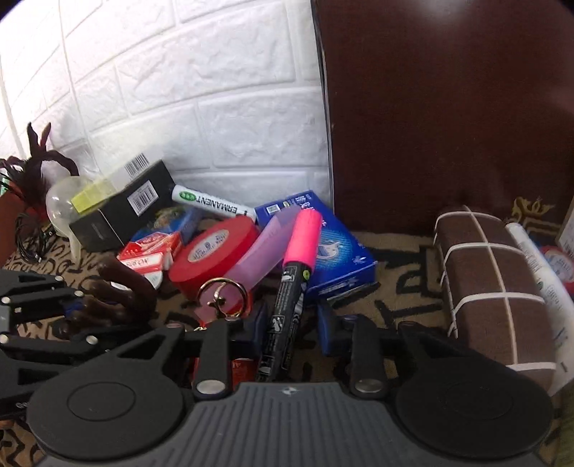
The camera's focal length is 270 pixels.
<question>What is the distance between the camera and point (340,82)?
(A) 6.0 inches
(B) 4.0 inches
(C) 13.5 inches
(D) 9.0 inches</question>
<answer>A</answer>
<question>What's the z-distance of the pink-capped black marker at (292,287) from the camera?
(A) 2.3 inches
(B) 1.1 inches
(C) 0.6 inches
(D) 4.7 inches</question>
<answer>D</answer>
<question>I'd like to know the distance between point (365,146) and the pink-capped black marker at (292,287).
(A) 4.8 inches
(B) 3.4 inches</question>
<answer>A</answer>
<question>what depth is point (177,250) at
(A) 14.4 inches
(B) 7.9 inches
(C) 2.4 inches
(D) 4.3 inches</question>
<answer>B</answer>
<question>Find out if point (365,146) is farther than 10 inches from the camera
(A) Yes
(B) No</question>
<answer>B</answer>
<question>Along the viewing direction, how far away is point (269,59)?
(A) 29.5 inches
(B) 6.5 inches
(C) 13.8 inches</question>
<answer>B</answer>
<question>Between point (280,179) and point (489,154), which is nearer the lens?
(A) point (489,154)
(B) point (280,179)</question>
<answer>A</answer>
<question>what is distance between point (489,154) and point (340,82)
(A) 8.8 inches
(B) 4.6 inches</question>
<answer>B</answer>
